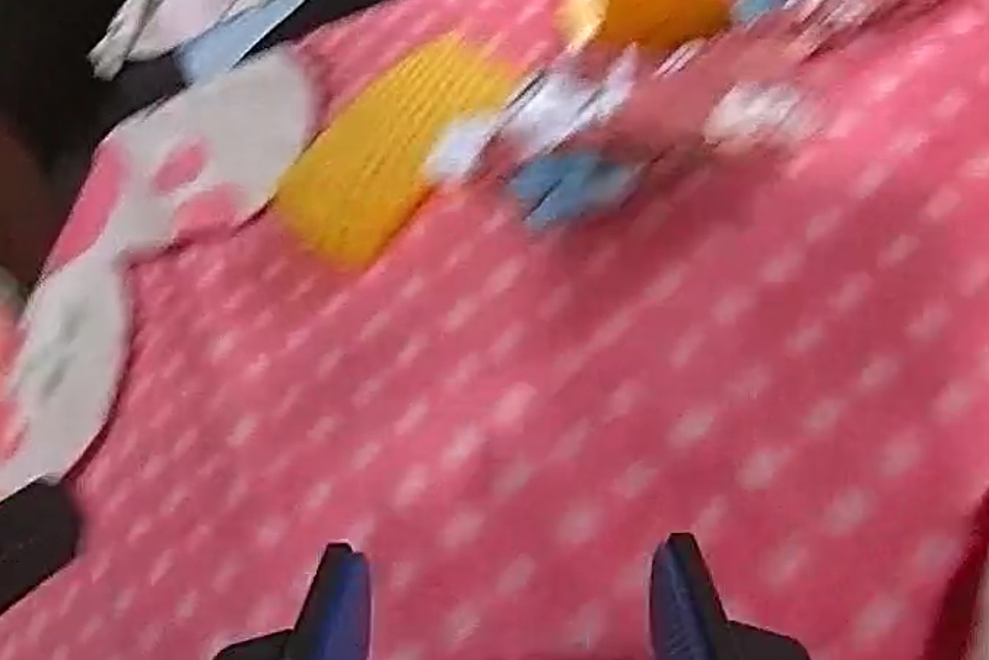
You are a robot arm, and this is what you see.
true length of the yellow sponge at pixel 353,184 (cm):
8
